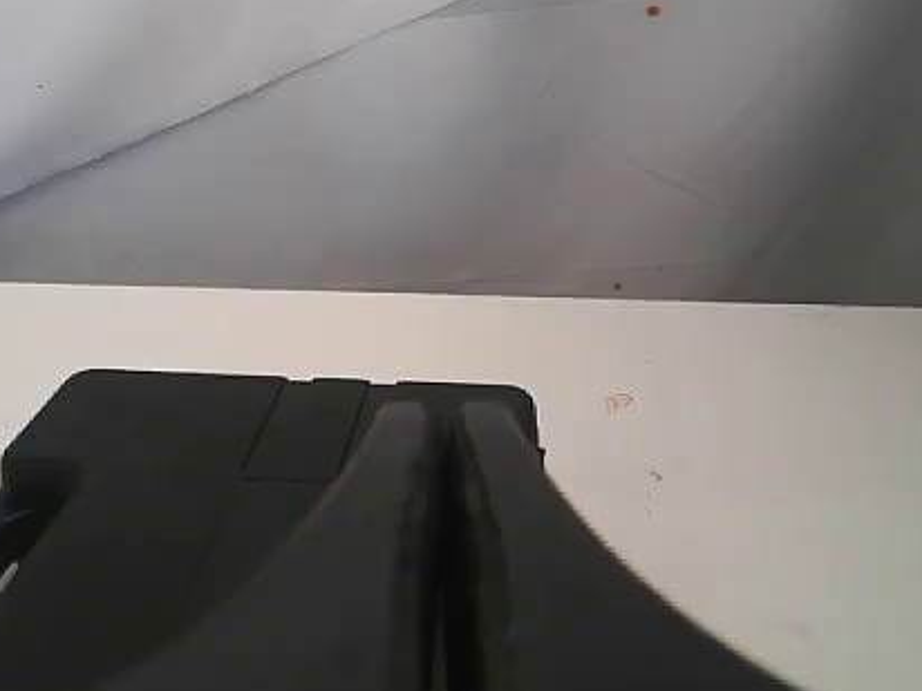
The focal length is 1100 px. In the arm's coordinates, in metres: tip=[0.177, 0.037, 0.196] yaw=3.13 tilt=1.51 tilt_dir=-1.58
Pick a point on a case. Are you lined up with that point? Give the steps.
Case: pixel (142, 548)
Spot straight below the gripper: below the picture
Gap right in the picture ≈ -0.100 m
Gap up in the picture ≈ 0.215 m
Picture right, in the arm's axes = (cos(yaw), sin(yaw)) = (cos(3.13), sin(3.13)) = (-1.000, 0.012)
Picture up, in the arm's axes = (-sin(yaw), cos(yaw)) = (-0.012, -1.000)
Move = gap right × picture right + gap up × picture up = -0.100 × (-1.000, 0.012) + 0.215 × (-0.012, -1.000) = (0.097, -0.216) m
New position = tip + move = (0.177, 0.037) + (0.097, -0.216) = (0.274, -0.179) m
Length of the move = √(0.097² + (-0.216)²) = 0.237 m
Lined up (within 0.02 m)? 0.237 ≥ 0.02, so no
